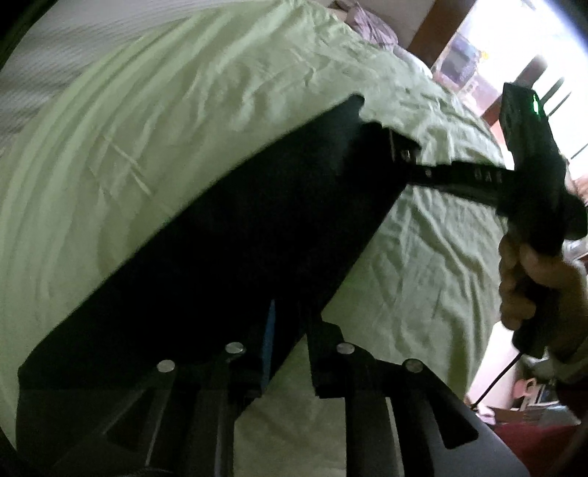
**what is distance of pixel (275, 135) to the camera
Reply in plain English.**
I'd estimate 206 mm.

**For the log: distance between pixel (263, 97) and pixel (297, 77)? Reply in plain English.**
76 mm or so.

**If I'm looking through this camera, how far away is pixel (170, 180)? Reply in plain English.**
Somewhere near 171 mm.

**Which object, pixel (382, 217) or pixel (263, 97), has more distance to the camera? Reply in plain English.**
pixel (263, 97)

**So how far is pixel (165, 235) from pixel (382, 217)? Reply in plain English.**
About 183 mm.

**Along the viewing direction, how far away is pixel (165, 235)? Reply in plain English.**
Maybe 160 mm.

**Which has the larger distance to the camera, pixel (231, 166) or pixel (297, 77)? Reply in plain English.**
Pixel (297, 77), it's more distant.

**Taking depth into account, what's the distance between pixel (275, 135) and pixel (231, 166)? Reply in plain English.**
About 58 mm, straight-line.

